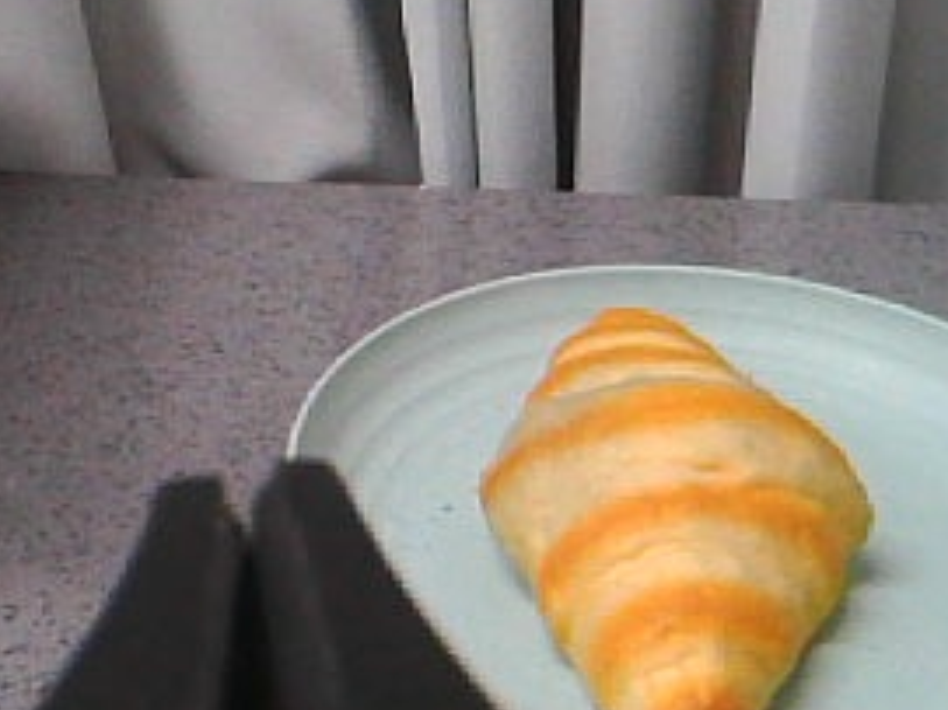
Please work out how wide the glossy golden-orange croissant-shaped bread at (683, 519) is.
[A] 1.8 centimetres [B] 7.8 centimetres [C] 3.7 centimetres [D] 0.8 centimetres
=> B
